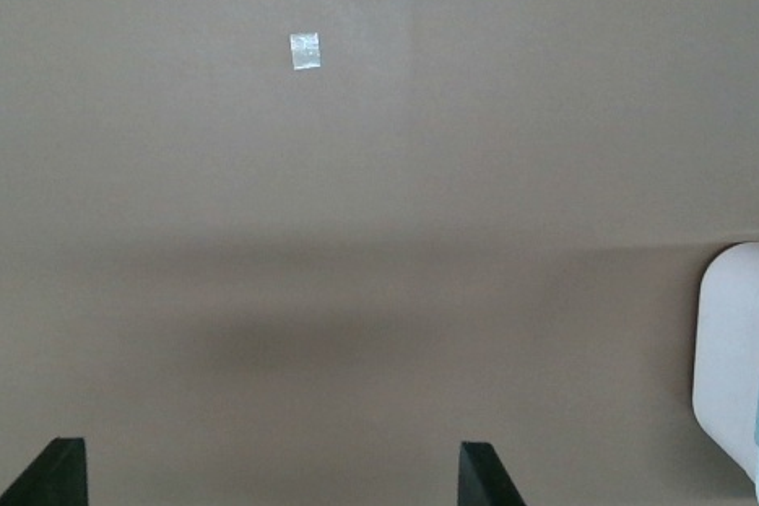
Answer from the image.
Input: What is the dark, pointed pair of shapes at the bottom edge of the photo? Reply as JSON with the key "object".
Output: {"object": "gripper fingers"}
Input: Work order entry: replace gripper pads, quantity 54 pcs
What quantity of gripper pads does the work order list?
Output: 54 pcs
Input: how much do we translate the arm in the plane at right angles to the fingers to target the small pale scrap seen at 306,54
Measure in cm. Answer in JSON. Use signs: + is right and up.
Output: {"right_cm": 0.2, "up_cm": 16.9}
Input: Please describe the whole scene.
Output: The view shows a mostly bare, plain grey-brown surface with soft shadows across it. A small, shiny, pale square piece lies near the top, and a white object with rounded corners is partly in view at the right edge. Two dark gripper fingers show at the bottom.
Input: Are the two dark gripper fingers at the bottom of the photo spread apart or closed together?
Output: They are spread apart, with a wide gap between them.
